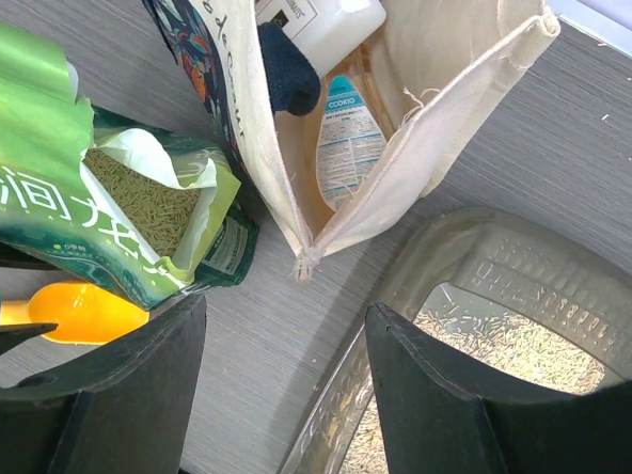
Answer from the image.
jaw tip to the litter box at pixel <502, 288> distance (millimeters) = 255
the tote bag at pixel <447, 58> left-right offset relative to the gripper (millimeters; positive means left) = -90
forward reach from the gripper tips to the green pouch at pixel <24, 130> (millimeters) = 80
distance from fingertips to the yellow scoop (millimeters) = 327
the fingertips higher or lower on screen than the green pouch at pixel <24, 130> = lower
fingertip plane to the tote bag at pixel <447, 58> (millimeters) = 155
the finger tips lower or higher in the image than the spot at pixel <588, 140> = lower
